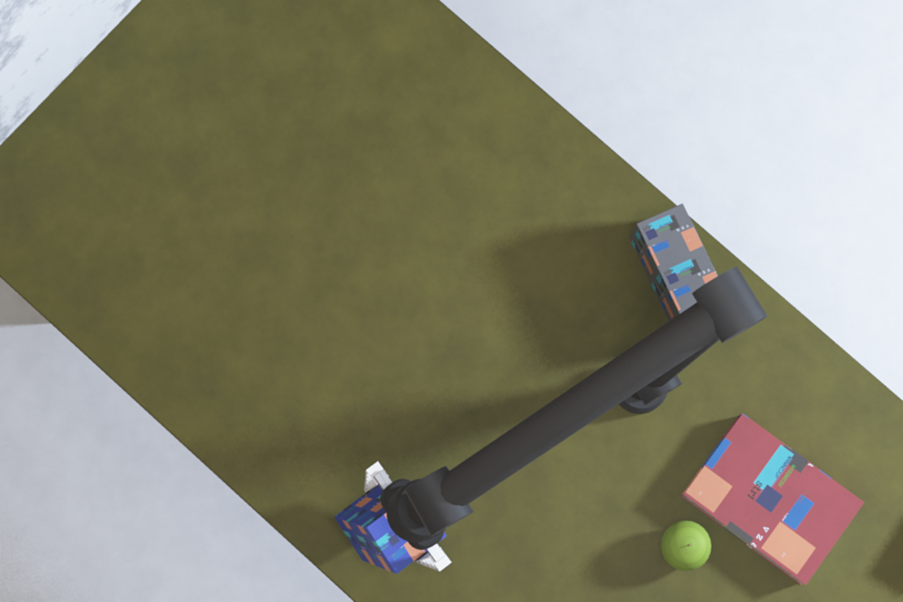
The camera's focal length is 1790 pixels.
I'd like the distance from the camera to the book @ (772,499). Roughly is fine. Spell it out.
two hundred twenty-five centimetres
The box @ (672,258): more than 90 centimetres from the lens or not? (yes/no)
yes
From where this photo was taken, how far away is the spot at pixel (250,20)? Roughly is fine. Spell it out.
two hundred thirty-eight centimetres
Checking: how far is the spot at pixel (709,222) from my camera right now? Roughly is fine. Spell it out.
three hundred twenty-two centimetres
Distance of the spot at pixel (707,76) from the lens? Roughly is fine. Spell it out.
three hundred twenty-seven centimetres
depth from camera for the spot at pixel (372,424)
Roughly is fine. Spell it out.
two hundred twenty-nine centimetres
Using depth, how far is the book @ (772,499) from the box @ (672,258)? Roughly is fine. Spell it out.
thirty-three centimetres
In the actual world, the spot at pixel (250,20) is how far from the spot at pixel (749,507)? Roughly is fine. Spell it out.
ninety-one centimetres
